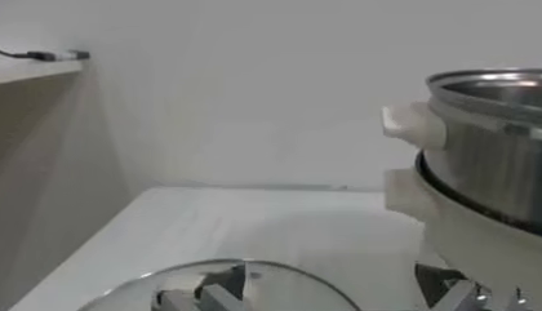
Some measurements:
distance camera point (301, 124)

~688 millimeters.

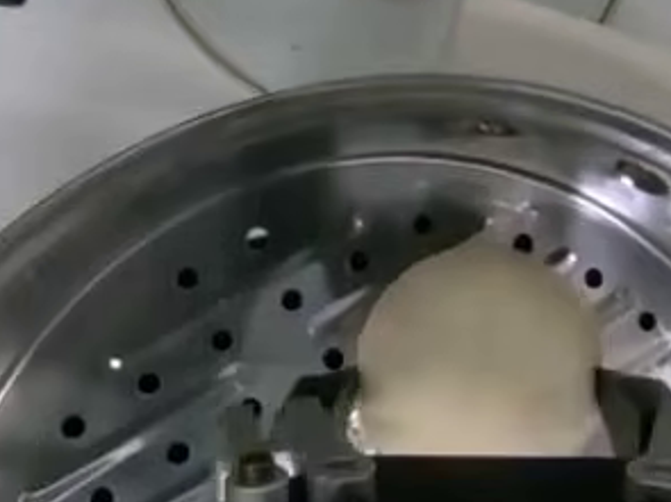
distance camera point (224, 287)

~251 millimeters.

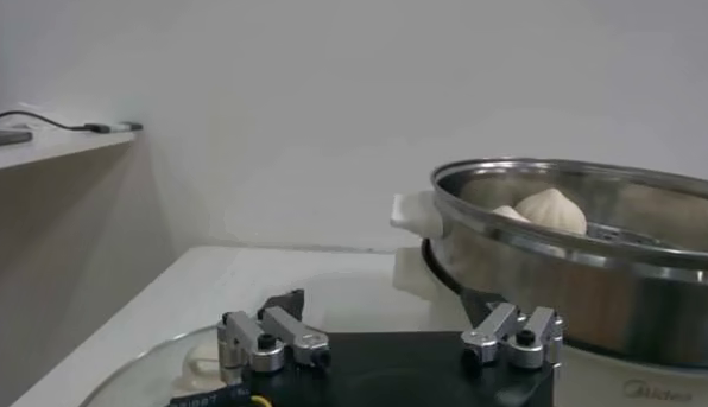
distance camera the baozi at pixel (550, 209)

~404 millimeters.

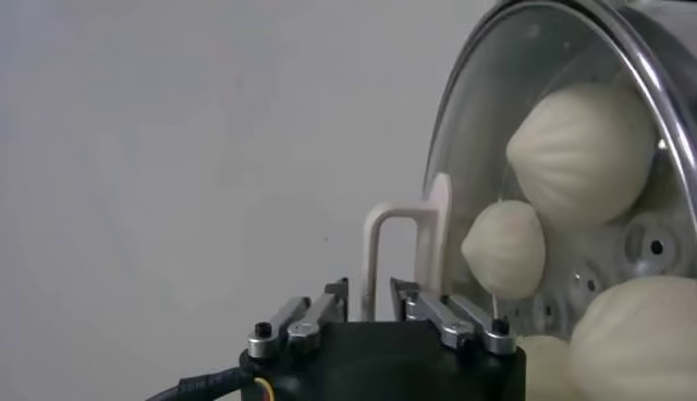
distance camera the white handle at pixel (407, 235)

~552 millimeters.

